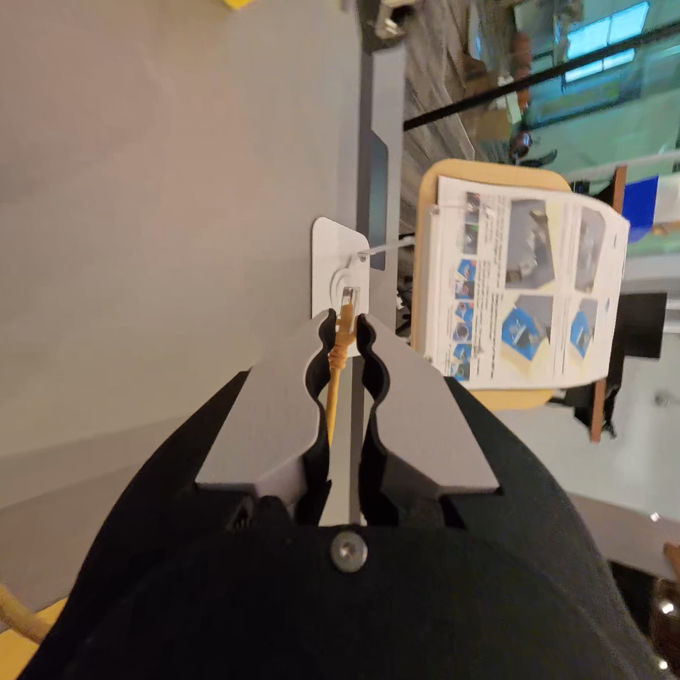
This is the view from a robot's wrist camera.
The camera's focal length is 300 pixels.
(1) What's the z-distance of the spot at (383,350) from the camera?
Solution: 0.105 m.
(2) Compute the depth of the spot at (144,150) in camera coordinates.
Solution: 0.274 m.
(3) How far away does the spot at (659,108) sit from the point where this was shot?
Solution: 3.900 m.
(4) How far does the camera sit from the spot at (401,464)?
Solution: 0.067 m.
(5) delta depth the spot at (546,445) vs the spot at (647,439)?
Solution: 0.583 m.
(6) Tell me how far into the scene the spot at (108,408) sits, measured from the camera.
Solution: 0.262 m.
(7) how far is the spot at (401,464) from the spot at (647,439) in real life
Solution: 4.999 m.
